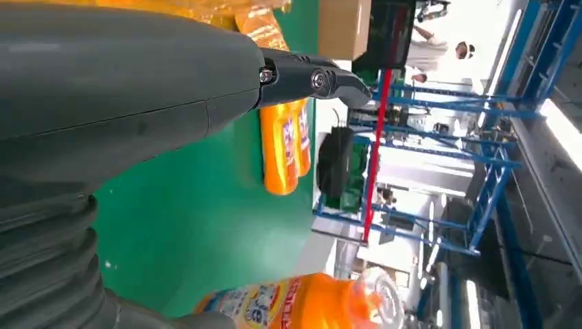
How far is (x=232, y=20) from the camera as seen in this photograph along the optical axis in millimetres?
500

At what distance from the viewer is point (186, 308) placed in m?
0.57

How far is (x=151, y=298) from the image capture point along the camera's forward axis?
0.47 metres

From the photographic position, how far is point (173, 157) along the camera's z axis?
0.45m
